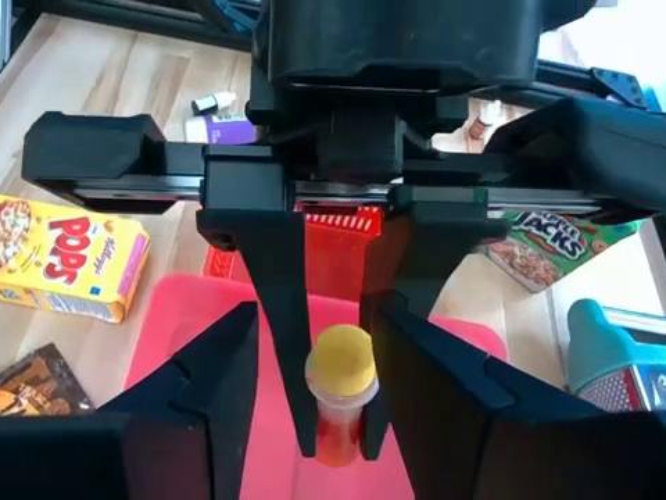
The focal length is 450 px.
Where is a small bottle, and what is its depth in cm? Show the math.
Location: (218, 102)
Opposite edges: (193, 110), (236, 95)
Span in pixels = sqrt((236 - 193)^2 + (110 - 95)^2) = 46 px
Physical span: about 5.1 cm
Distance from the camera = focal length * physical span / span in pixels = 450 * 5.1 / 46 = 49.9 cm
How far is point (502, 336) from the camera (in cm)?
39.8
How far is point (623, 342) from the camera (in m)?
0.325
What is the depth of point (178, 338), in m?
0.365
